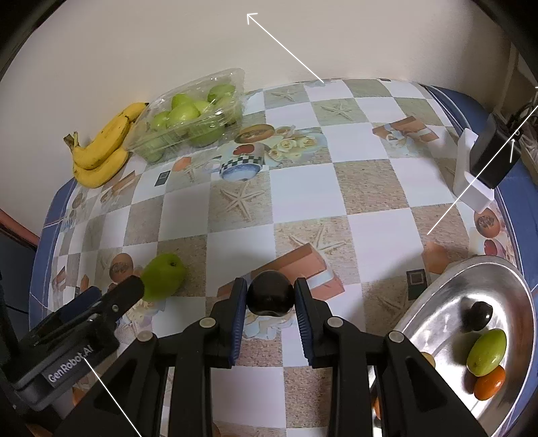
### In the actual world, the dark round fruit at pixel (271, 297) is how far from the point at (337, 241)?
3.3 in

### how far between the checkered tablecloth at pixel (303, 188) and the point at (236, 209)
2.7 in

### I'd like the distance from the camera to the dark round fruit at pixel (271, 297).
4.4 in

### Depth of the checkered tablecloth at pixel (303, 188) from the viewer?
7.5 in

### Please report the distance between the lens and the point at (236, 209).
7.8 in

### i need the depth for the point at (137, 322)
6.9 in

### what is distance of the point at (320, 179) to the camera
7.6 in

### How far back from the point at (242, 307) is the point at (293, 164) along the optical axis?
4.2 in

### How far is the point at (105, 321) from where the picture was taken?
2.8 in

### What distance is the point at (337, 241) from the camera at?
6.5 in

